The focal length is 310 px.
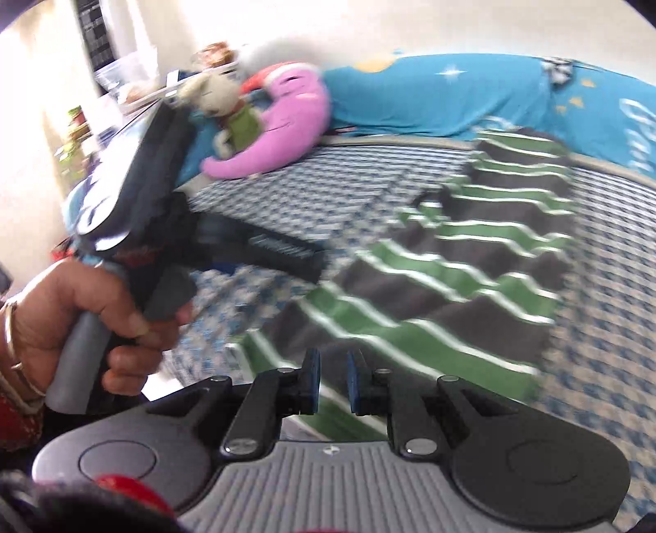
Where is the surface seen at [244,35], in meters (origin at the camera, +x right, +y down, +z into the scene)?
(-0.285, -0.816, 0.721)

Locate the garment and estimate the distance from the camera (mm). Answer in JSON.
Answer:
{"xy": [451, 279], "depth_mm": 235}

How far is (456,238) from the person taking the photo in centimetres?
27.1

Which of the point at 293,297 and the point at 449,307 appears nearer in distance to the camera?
the point at 449,307

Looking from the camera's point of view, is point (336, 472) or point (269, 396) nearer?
point (336, 472)

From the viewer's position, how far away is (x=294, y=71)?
1.829 ft

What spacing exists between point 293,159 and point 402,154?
212 millimetres

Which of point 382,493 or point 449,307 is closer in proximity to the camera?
point 382,493

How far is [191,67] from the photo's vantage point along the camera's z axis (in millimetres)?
717

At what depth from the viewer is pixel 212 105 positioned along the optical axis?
55.8 cm

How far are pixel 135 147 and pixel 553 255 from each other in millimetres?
312

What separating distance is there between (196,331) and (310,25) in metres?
0.806

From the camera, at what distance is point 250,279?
12.49 inches

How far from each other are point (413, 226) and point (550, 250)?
141 millimetres

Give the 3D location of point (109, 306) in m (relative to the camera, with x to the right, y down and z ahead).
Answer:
(-0.103, 0.010, 0.114)

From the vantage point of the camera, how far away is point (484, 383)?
15.9 cm

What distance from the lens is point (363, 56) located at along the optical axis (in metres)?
0.588

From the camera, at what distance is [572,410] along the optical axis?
128 millimetres
